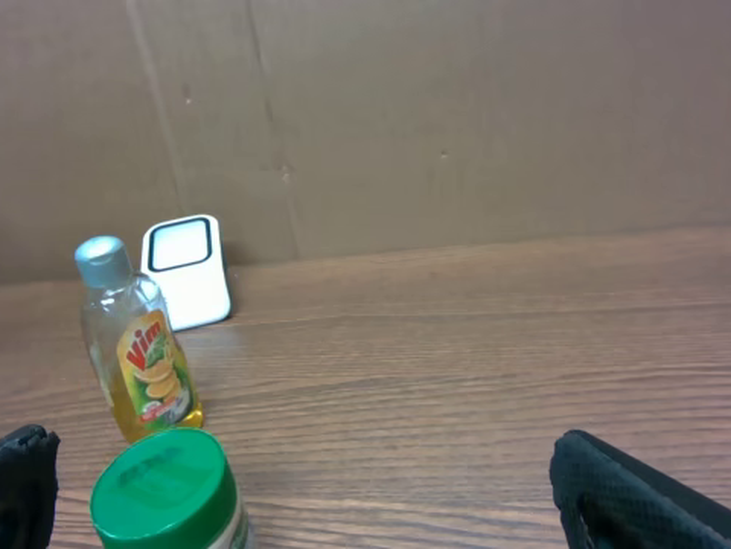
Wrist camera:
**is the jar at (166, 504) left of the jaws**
Yes

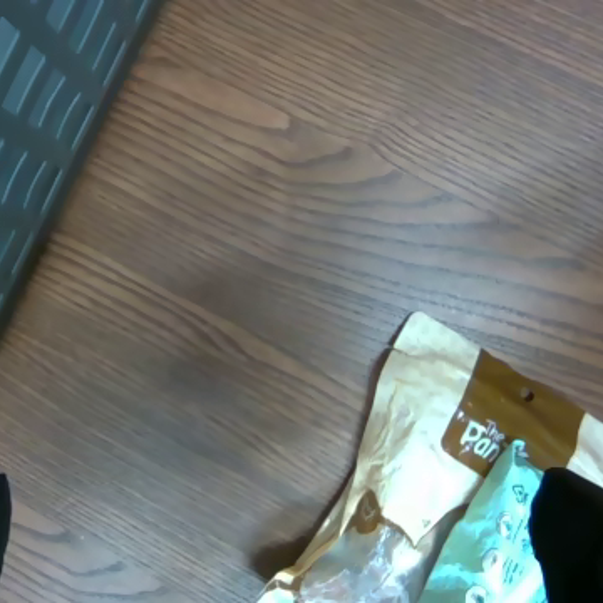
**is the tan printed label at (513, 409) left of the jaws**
No

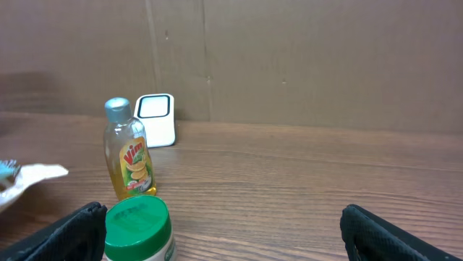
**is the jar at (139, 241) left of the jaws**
Yes

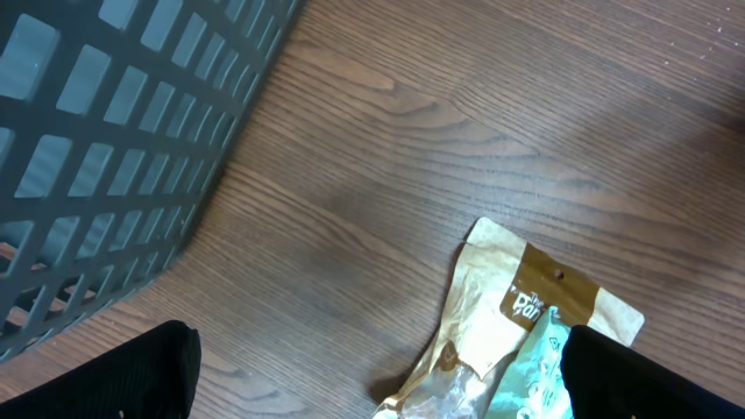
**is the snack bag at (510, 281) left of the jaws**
No

